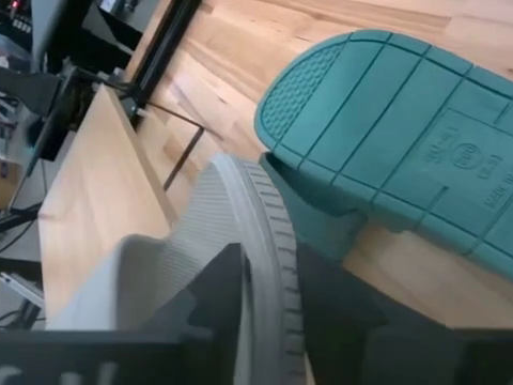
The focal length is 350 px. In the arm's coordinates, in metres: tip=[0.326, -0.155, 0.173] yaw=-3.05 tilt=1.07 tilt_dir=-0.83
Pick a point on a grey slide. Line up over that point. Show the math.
Grey slide: at (236, 214)
Going straight down, the gripper lands at: (460, 300)
Gap right in the image ~ 0.001 m
Gap up in the image ~ 0.009 m
Image right, in the arm's axes = (cos(yaw), sin(yaw)) = (cos(-3.05), sin(-3.05)) = (-0.996, -0.091)
Image up, in the arm's axes = (-sin(yaw), cos(yaw)) = (0.091, -0.996)
Move = gap right * image right + gap up * image up = 0.001 * (-0.996, -0.091) + 0.009 * (0.091, -0.996) = (0.000, -0.009) m
New position = tip + move = (0.326, -0.155) + (0.000, -0.009) = (0.326, -0.164) m
Distance to move = sqrt(0.000**2 + (-0.009)**2) = 0.009 m
Lined up already (within 0.02 m)? 0.009 < 0.02, so yes
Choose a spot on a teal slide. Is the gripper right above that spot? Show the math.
Teal slide: at (446, 145)
Going straight down, the gripper lands at: (460, 300)
Gap right in the image ~ 0.031 m (measured parallel to the ground, though from here the point appears left of the landing spot)
Gap up in the image ~ 0.070 m
Image right, in the arm's axes = (cos(yaw), sin(yaw)) = (cos(-3.05), sin(-3.05)) = (-0.996, -0.091)
Image up, in the arm's axes = (-sin(yaw), cos(yaw)) = (0.091, -0.996)
Move = gap right * image right + gap up * image up = 0.031 * (-0.996, -0.091) + 0.070 * (0.091, -0.996) = (-0.025, -0.073) m
New position = tip + move = (0.326, -0.155) + (-0.025, -0.073) = (0.301, -0.228) m
Distance to move = sqrt((-0.025)**2 + (-0.073)**2) = 0.077 m
Lined up (within 0.02 m)? 0.077 >= 0.02, so no
